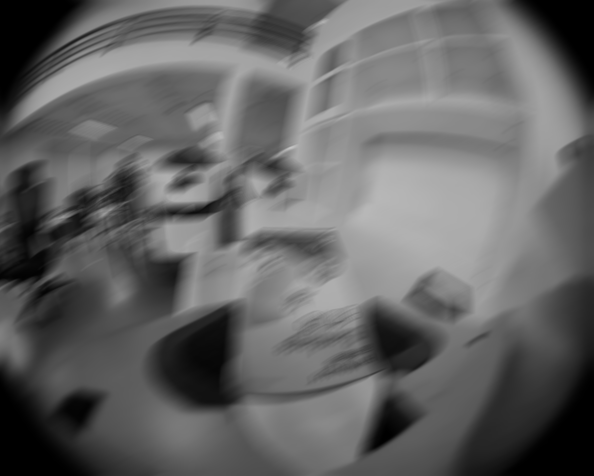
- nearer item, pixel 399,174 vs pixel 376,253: pixel 376,253
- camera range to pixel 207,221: 103.1 centimeters
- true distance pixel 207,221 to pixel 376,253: 118.8 centimeters
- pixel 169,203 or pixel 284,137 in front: pixel 169,203
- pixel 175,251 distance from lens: 94.2 centimeters
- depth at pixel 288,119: 268.5 centimeters
